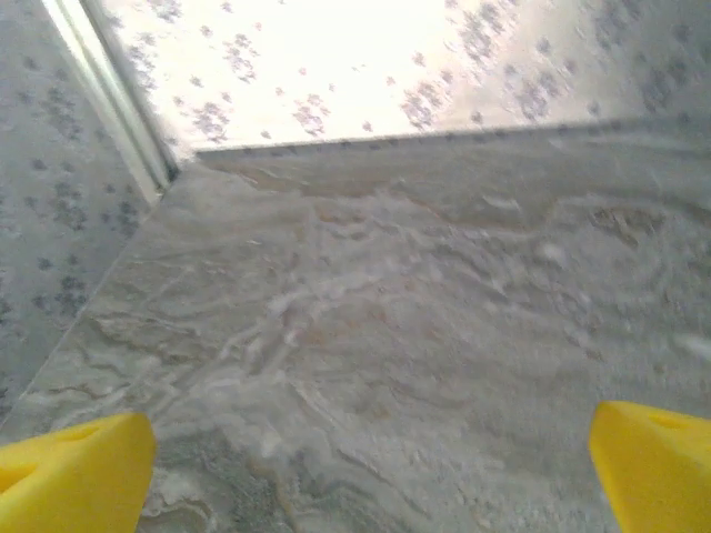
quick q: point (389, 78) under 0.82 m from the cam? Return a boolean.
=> true
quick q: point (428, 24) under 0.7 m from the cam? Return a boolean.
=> true
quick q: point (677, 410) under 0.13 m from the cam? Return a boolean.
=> false
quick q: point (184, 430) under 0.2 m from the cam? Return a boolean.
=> false
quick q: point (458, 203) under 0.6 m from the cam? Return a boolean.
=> true
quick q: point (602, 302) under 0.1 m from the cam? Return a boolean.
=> false
